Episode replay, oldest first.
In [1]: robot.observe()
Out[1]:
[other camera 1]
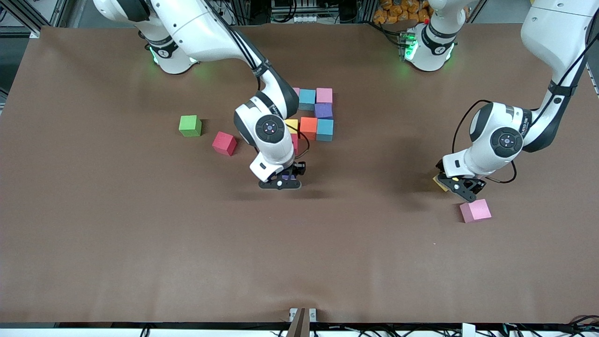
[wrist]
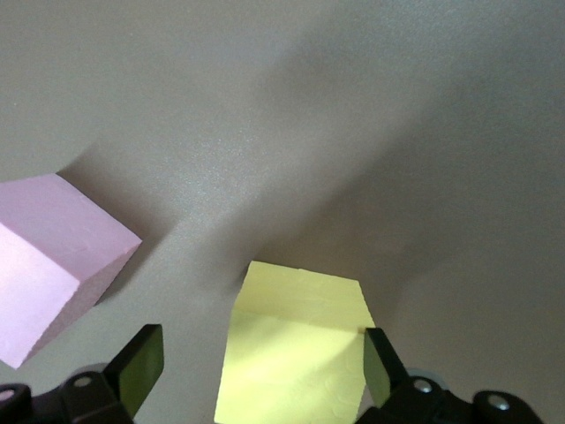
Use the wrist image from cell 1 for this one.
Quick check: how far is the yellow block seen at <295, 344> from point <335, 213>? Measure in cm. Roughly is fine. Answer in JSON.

{"result_cm": 8}

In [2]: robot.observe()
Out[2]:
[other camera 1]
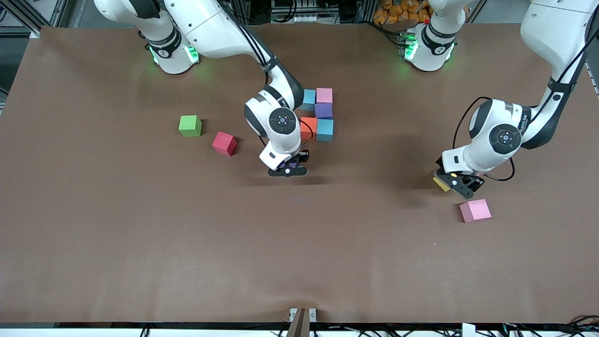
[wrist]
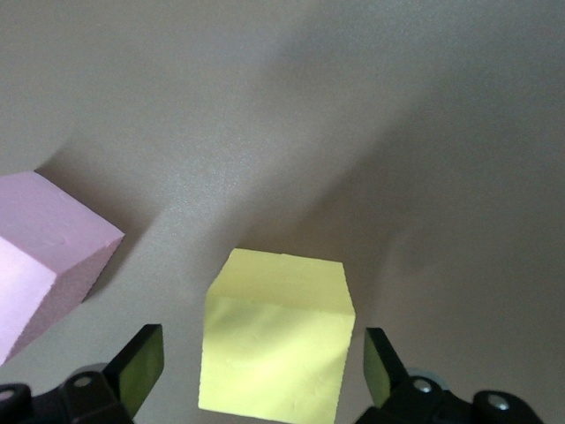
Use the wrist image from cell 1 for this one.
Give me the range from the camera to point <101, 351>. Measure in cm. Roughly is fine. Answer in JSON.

{"result_cm": 22}

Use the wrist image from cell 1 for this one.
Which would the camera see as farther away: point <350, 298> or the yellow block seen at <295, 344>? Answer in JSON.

{"result": "point <350, 298>"}

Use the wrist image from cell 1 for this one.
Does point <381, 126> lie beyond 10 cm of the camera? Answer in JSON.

{"result": true}

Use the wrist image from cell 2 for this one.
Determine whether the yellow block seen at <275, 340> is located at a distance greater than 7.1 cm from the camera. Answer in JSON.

{"result": true}

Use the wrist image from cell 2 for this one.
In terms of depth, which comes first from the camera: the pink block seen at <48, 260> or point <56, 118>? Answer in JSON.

{"result": "pink block seen at <48, 260>"}

